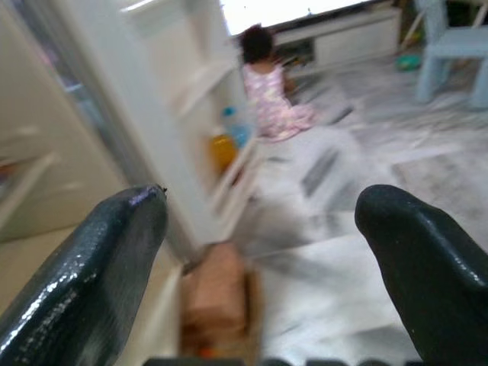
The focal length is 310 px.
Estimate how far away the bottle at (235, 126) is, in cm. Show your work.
Actual size ≈ 11.8 cm
Edges: (224, 108), (246, 143)
Size in the image = sqrt((246 - 224)^2 + (143 - 108)^2) = 41 px
Depth = focal length * actual size / size in the image = 310 * 11.8 / 41 = 89.2 cm
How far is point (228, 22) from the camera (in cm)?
77.6
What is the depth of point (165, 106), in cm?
57.4
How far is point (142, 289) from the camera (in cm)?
8.7
